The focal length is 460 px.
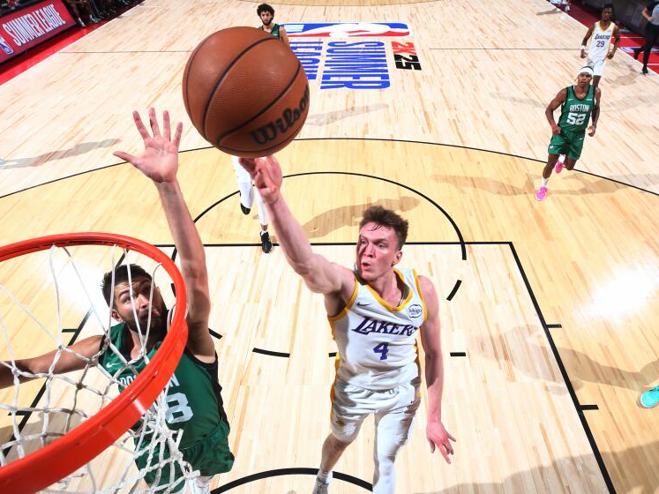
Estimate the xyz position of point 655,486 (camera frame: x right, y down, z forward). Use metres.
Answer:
(1.98, 1.45, 2.84)

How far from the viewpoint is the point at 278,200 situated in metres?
1.55

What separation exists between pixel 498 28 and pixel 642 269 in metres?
9.13

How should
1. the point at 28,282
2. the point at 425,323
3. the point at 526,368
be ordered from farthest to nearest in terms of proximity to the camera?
the point at 28,282 > the point at 526,368 > the point at 425,323

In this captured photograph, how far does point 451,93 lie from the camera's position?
26.8 ft

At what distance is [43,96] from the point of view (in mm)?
8113

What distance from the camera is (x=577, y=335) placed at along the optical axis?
3.79 metres

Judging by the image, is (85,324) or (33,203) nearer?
(85,324)

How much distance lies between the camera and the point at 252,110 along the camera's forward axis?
1897mm

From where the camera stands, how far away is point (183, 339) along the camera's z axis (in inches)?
64.2

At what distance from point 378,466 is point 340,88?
281 inches

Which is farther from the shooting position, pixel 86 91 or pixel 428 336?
pixel 86 91

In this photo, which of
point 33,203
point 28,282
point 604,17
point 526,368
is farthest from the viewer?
point 604,17

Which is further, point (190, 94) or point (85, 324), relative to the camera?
point (85, 324)

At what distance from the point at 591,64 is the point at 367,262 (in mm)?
4669

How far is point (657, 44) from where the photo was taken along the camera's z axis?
34.5 feet

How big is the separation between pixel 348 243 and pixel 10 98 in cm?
723

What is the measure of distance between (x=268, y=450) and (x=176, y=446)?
125 centimetres

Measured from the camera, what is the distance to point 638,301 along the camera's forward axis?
13.5ft

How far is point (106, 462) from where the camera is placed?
2861 mm

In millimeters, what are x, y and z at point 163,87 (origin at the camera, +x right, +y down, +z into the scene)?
(-3026, -2903, 8327)

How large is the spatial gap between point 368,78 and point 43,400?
7.53 meters

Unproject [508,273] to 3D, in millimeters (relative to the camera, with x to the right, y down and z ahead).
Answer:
(1684, 245, 4378)
